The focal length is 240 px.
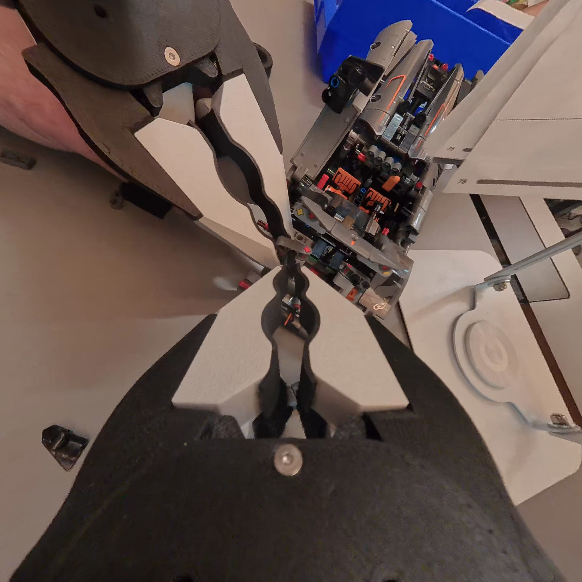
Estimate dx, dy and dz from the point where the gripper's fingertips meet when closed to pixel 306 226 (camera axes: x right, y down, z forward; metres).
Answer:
(0.010, -0.032, 0.023)

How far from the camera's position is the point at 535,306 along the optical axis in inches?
11.61

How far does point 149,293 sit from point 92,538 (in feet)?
0.48

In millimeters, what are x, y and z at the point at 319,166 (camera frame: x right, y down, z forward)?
(22, -97, 189)

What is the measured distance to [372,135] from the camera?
0.655ft

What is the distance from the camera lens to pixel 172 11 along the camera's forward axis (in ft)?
0.32

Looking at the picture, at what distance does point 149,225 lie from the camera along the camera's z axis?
0.599 feet

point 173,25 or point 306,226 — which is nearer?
point 173,25

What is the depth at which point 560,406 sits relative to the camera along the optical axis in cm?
24.4

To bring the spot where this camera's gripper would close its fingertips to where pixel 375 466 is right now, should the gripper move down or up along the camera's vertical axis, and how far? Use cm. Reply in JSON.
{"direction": "down", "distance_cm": 5.0}

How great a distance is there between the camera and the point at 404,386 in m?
0.07

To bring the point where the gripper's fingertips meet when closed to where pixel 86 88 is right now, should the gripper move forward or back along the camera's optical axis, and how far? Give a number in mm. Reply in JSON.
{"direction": "back", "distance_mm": 63}

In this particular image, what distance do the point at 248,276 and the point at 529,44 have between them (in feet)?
0.74

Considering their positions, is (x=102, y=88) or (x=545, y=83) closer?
(x=102, y=88)

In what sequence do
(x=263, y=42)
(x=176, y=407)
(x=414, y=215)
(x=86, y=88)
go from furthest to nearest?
(x=263, y=42) > (x=414, y=215) > (x=86, y=88) > (x=176, y=407)

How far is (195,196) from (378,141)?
0.16 meters

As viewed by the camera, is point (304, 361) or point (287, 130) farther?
point (287, 130)

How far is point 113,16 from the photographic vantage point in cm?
8.7

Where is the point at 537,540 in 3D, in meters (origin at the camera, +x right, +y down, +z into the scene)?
(0.196, 0.198, 0.194)

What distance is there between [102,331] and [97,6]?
0.15 metres

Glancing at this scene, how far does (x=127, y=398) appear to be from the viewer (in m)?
0.06

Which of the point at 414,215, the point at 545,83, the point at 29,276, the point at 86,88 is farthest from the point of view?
the point at 414,215

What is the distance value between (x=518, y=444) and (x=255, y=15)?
0.56m

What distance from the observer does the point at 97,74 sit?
0.288ft

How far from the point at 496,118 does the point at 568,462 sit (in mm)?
305

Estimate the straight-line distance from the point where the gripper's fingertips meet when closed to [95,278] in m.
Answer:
0.13

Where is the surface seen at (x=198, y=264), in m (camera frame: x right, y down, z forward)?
(-0.070, -0.020, 0.184)
